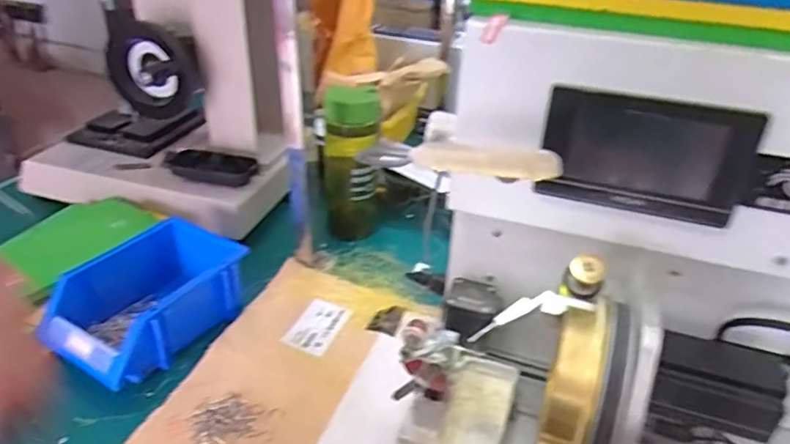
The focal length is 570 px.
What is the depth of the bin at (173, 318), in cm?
59.3
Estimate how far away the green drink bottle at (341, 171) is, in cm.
74.9
